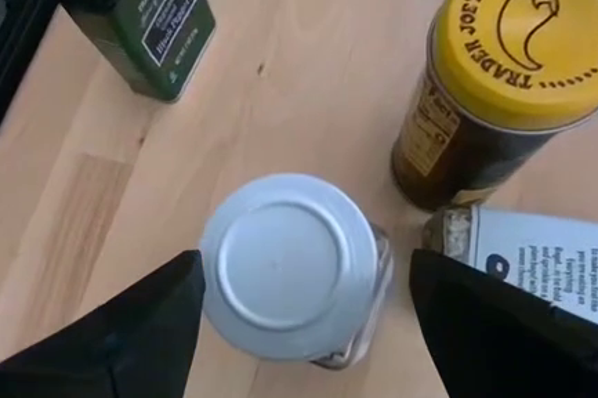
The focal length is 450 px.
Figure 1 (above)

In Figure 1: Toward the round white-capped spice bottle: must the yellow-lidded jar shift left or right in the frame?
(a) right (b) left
(b)
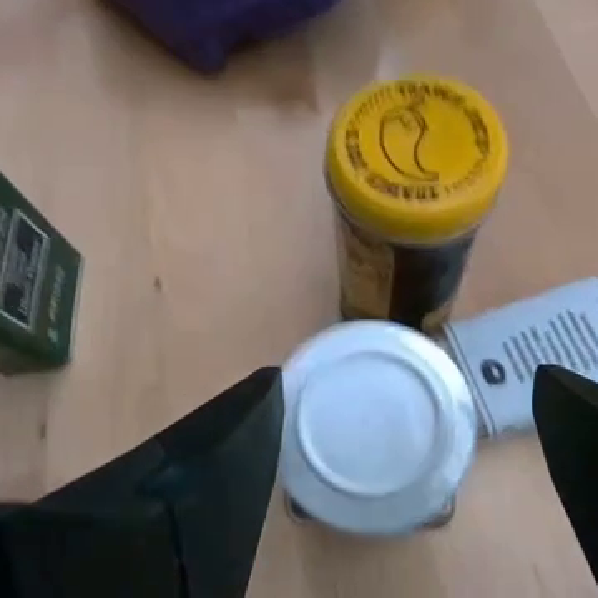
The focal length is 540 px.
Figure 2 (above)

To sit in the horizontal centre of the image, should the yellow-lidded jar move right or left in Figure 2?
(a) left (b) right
(a)
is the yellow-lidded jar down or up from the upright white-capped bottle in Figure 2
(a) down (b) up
(b)
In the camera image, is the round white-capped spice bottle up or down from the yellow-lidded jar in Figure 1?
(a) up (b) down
(b)
